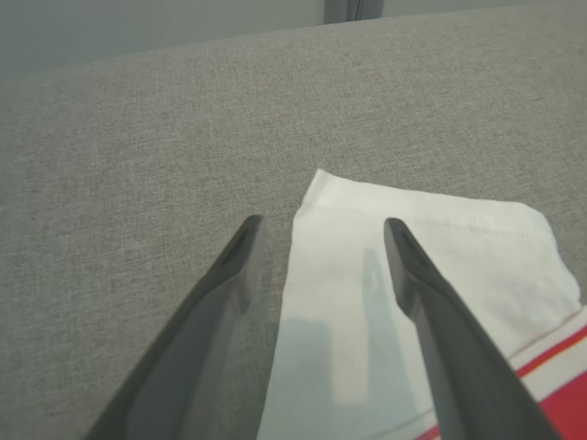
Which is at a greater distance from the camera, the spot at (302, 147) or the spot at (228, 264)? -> the spot at (302, 147)
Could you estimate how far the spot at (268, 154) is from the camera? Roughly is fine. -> 158mm
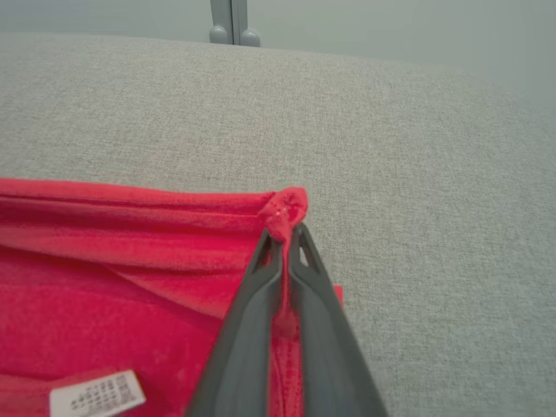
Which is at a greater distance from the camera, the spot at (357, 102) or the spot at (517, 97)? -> the spot at (517, 97)
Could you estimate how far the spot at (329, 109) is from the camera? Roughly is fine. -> 233mm
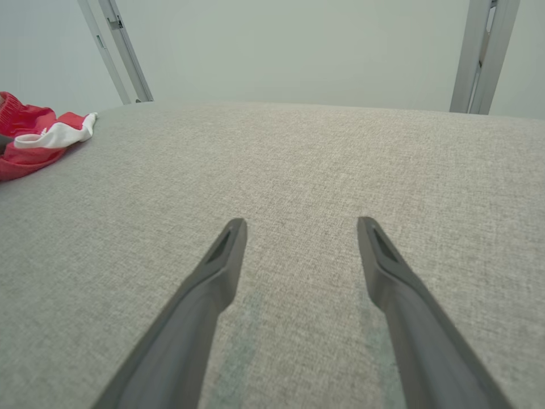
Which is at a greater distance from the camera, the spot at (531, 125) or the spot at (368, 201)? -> the spot at (531, 125)
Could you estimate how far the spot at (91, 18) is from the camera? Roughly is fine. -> 814mm
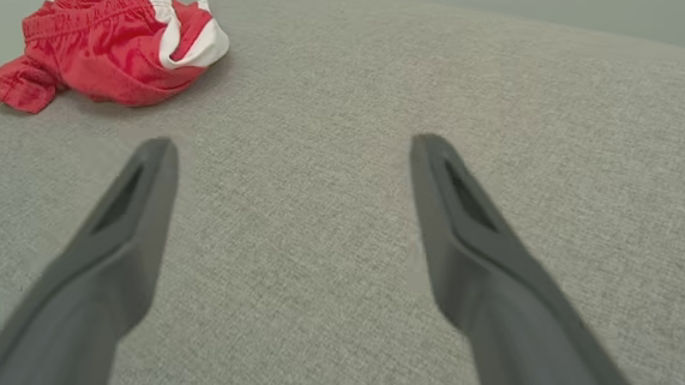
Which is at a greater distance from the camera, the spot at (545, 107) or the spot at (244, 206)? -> the spot at (545, 107)
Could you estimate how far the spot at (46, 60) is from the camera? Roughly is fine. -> 393mm
